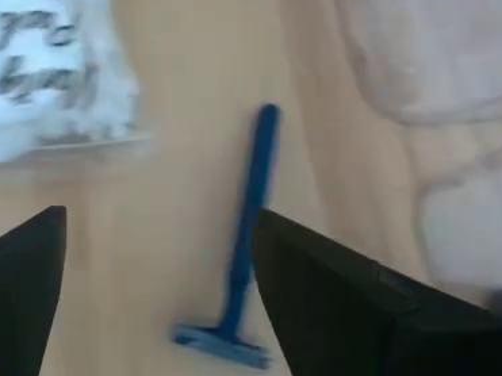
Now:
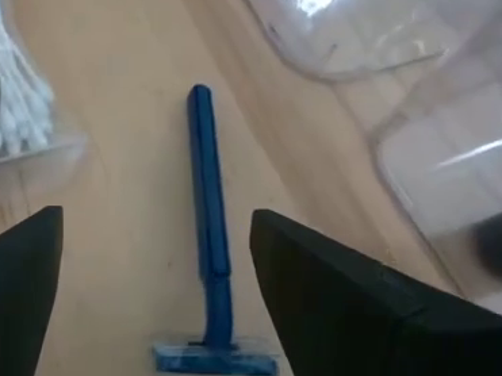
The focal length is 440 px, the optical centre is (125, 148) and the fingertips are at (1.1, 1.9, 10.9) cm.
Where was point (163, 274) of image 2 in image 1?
[195, 266]
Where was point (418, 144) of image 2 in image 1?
[473, 206]
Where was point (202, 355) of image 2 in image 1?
[212, 341]
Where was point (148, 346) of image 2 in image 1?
[171, 329]
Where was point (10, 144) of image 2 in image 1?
[93, 131]
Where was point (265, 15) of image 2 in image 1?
[359, 42]
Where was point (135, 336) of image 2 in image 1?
[162, 318]
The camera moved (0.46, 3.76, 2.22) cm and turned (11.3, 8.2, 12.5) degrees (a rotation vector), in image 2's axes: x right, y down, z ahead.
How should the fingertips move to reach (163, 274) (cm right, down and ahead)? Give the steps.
Match in image 1: (195, 266)
Lens distortion: small
Without the rotation = (195, 266) rotated by (-11.3, -8.2, -12.5) degrees = (169, 349)
Parallax in y = 349 - 274 = 75 px
Pixels from centre = 349 - 148 = 201 px
Depth = (focal length * move down - pixels from centre * move ahead) / parallax = (440 * 3.76 - 201 * 2.22) / 75 = (1654.4 - 446.22) / 75 = 1208.18 / 75 = 16.1 cm
Right of the camera = (x - centre x) * depth / focal length = (163 - 125) * 16.1 / 440 = 1.4 cm
Down from the camera = (y - centre y) * depth / focal length = (274 - 148) * 16.1 / 440 = 4.6 cm
From the fingertips = (right, down, depth) - fingertips = (1.4, 4.6, 16.1) - (1.1, 1.9, 10.9) = (0.3, 2.7, 5.2) cm
Between the fingers? no
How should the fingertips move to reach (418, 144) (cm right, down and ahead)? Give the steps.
Match in image 1: (473, 206)
Lens distortion: small
Without the rotation = (473, 206) rotated by (-11.3, -8.2, -12.5) degrees = (401, 220)
Parallax in y = 220 - 144 = 76 px
Pixels from centre = 220 - 148 = 72 px
Depth = (focal length * move down - pixels from centre * move ahead) / parallax = (440 * 3.76 - 72 * 2.22) / 76 = (1654.4 - 159.84) / 76 = 1494.56 / 76 = 19.7 cm
Right of the camera: about 13.3 cm
Down from the camera: about -0.2 cm
From the fingertips = (right, down, depth) - fingertips = (13.3, -0.2, 19.7) - (1.1, 1.9, 10.9) = (12.2, -2.1, 8.8) cm
Between the fingers? no
